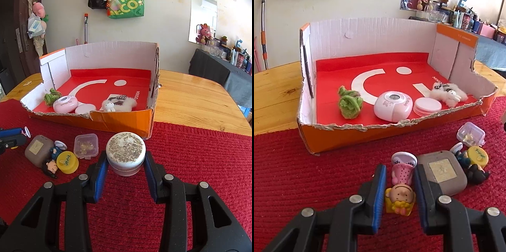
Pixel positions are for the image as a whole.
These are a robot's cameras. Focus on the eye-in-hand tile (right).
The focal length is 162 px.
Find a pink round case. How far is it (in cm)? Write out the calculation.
Position in the image: (393, 109)
Opposite edges: (376, 100), (410, 112)
Size in pixels = √((410 - 376)² + (112 - 100)²) = 36 px
Actual size ≈ 4.5 cm
Depth = focal length · actual size / size in pixels = 162 · 4.5 / 36 = 20.2 cm
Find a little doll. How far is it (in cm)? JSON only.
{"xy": [401, 189], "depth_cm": 10.8}
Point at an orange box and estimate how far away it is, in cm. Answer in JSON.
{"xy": [357, 138], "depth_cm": 15.6}
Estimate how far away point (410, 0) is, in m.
1.01
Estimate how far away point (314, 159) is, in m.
0.15
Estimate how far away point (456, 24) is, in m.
1.11
